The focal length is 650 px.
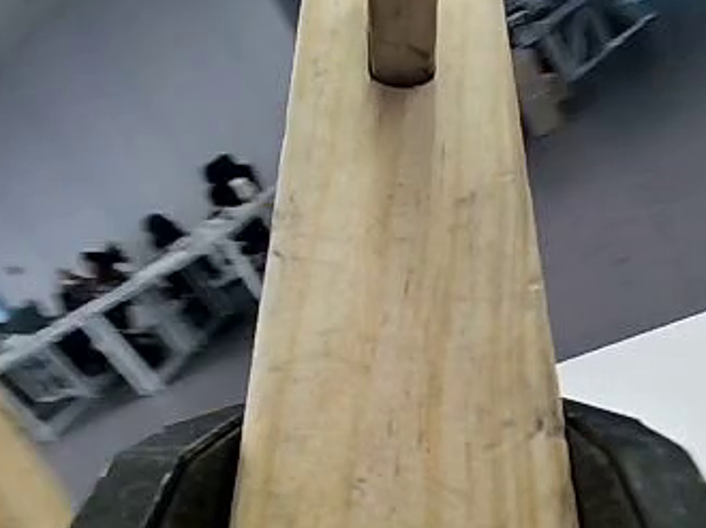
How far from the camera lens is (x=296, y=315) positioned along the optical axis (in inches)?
3.54

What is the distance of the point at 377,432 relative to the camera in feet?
0.252

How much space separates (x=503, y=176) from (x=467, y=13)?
36 mm

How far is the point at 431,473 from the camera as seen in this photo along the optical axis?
0.238 feet

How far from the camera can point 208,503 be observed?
7.1 centimetres

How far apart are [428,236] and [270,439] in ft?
0.119

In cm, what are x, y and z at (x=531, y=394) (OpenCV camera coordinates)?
(2.2, 1.6, 7.7)

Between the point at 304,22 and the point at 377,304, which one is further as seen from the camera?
the point at 304,22

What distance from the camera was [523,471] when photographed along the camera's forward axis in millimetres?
71

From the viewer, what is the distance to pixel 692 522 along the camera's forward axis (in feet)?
0.181

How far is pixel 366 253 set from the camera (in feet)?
0.309

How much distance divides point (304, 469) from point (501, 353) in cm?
2.9

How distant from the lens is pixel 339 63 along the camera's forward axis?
0.118m

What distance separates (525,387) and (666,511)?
24mm

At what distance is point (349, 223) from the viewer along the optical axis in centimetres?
9.8

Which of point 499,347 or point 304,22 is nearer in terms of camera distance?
point 499,347

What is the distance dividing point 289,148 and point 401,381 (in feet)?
0.149

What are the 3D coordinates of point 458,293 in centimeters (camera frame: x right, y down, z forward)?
(1.4, 0.4, 8.7)

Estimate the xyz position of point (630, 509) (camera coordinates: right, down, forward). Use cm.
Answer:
(2.7, 2.3, 5.8)

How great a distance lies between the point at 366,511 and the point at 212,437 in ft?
0.070

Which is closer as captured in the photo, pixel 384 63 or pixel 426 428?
pixel 426 428
